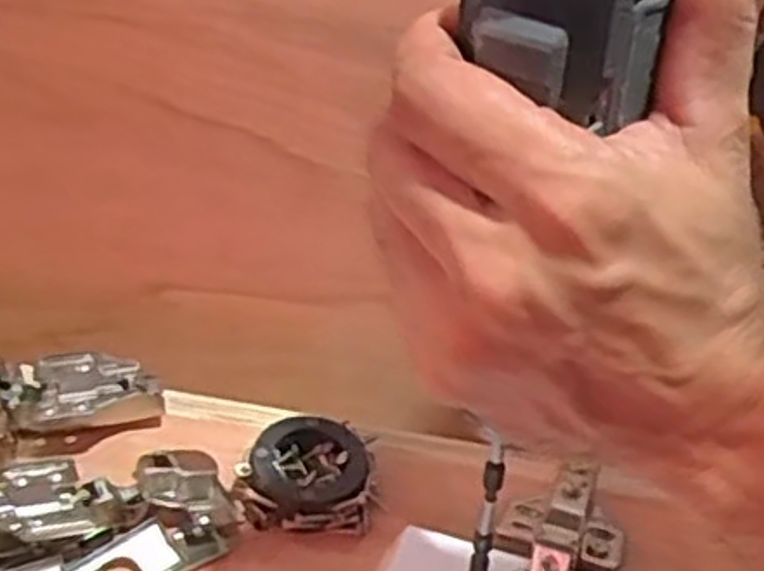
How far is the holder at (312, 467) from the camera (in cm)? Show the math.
Opposite edges: (233, 488), (375, 488)
Real size ≈ 6.3 cm
Size in pixels = 375 − 233 = 142 px
Focal length ≈ 1000 px
Depth = focal length × real size / size in pixels = 1000 × 6.3 / 142 = 44.4 cm
